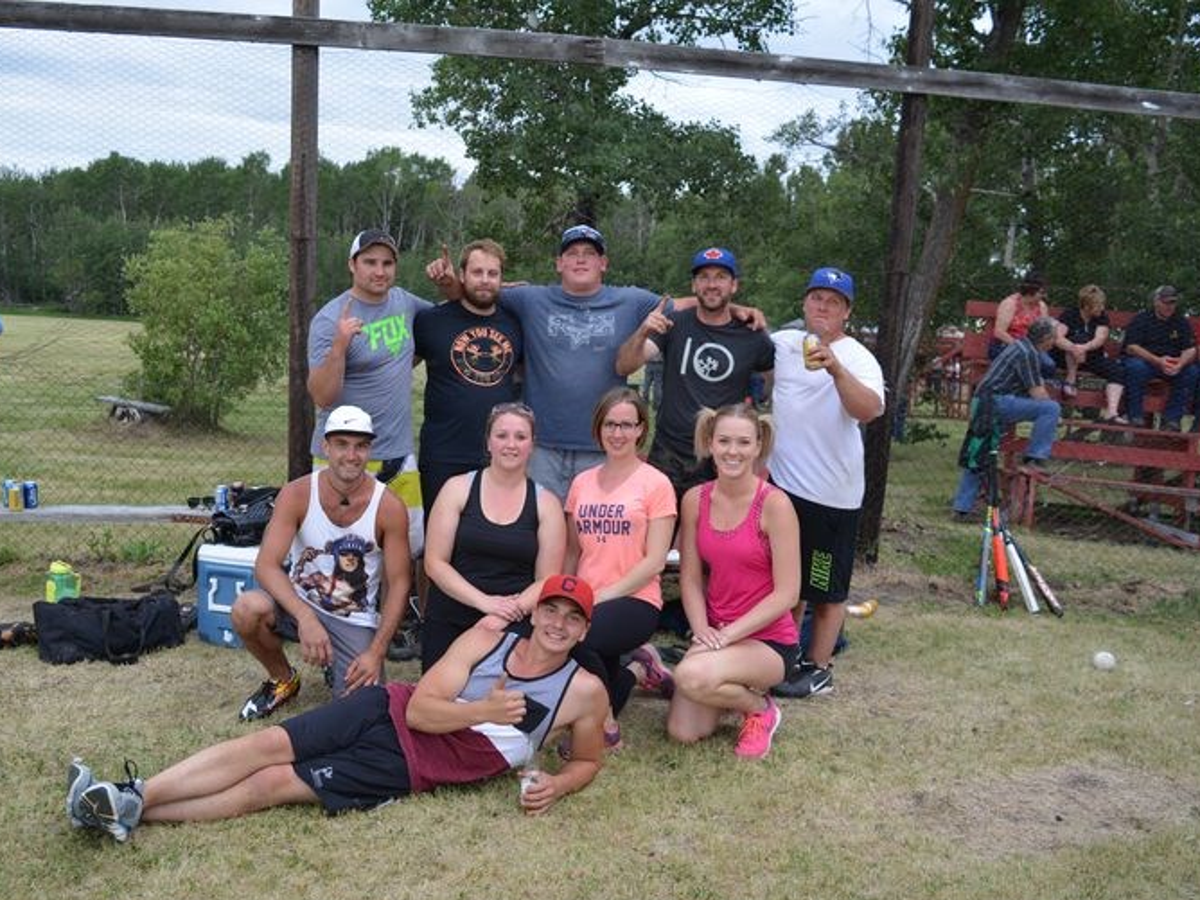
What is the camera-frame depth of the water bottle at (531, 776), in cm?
401.4
